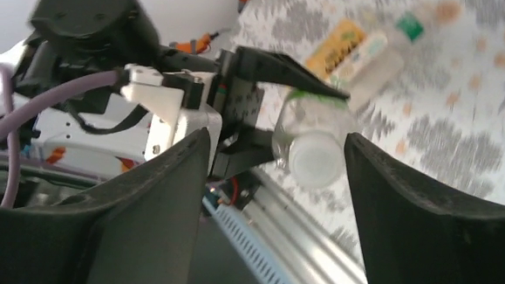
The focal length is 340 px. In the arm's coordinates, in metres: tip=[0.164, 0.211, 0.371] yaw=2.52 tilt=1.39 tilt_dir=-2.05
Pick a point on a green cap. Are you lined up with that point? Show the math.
Green cap: pixel (408, 24)
Going straight down, the gripper lands at: (471, 222)
Error right in the picture ~ -0.013 m
Error up in the picture ~ 0.271 m
Picture right, in the arm's axes = (cos(yaw), sin(yaw)) = (cos(2.52), sin(2.52)) = (-0.813, 0.582)
Picture up, in the arm's axes = (-sin(yaw), cos(yaw)) = (-0.582, -0.813)
Move = error right * picture right + error up * picture up = -0.013 * (-0.813, 0.582) + 0.271 * (-0.582, -0.813) = (-0.147, -0.228) m
Target = tip + move = (0.164, 0.211) + (-0.147, -0.228) = (0.017, -0.017) m
Length of the move = sqrt((-0.147)**2 + (-0.228)**2) = 0.271 m
Lined up (within 0.02 m)? 0.271 >= 0.02, so no
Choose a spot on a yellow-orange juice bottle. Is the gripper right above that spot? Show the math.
Yellow-orange juice bottle: pixel (337, 46)
Going straight down, the gripper lands at: (471, 222)
Error right in the picture ~ -0.126 m
Error up in the picture ~ 0.272 m
Picture right, in the arm's axes = (cos(yaw), sin(yaw)) = (cos(2.52), sin(2.52)) = (-0.813, 0.582)
Picture up, in the arm's axes = (-sin(yaw), cos(yaw)) = (-0.582, -0.813)
Move = error right * picture right + error up * picture up = -0.126 * (-0.813, 0.582) + 0.272 * (-0.582, -0.813) = (-0.056, -0.294) m
Target = tip + move = (0.164, 0.211) + (-0.056, -0.294) = (0.108, -0.083) m
Length of the move = sqrt((-0.056)**2 + (-0.294)**2) = 0.299 m
Lined up (within 0.02 m)? 0.299 >= 0.02, so no
